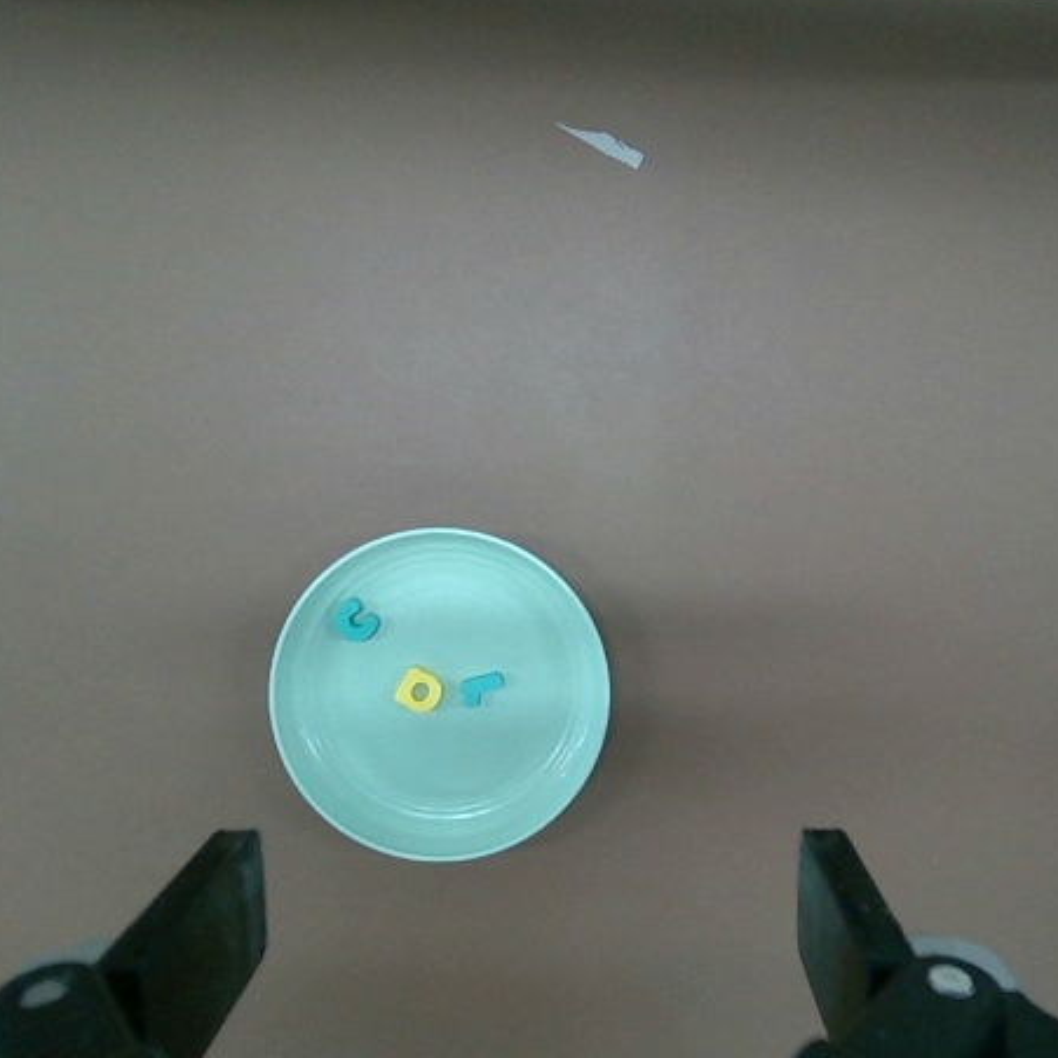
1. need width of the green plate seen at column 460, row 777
19.8 cm
